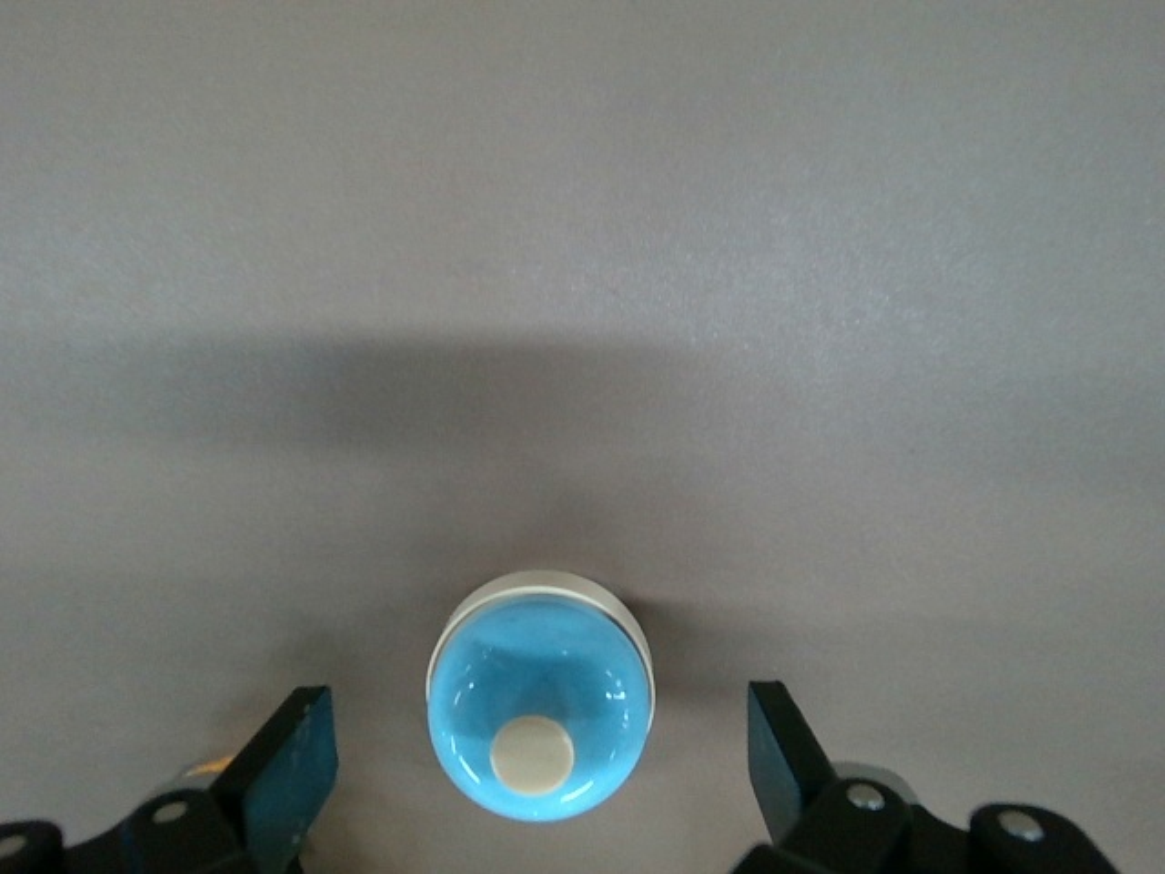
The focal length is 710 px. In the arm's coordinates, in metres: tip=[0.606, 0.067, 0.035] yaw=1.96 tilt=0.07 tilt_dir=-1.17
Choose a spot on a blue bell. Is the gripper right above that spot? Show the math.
Blue bell: at (543, 698)
Going straight down, the gripper lands at: (543, 684)
Gap right in the picture ~ 0.000 m
Gap up in the picture ~ -0.003 m
Picture right, in the arm's axes = (cos(yaw), sin(yaw)) = (cos(1.96), sin(1.96)) = (-0.379, 0.925)
Picture up, in the arm's axes = (-sin(yaw), cos(yaw)) = (-0.925, -0.379)
Move = gap right * picture right + gap up * picture up = 0.000 * (-0.379, 0.925) + (-0.003) * (-0.925, -0.379) = (0.003, 0.001) m
Goal = tip + move = (0.606, 0.067) + (0.003, 0.001) = (0.609, 0.068) m
Distance to move = sqrt(0.003**2 + 0.001**2) = 0.003 m
Lined up (within 0.02 m)? 0.003 < 0.02, so yes
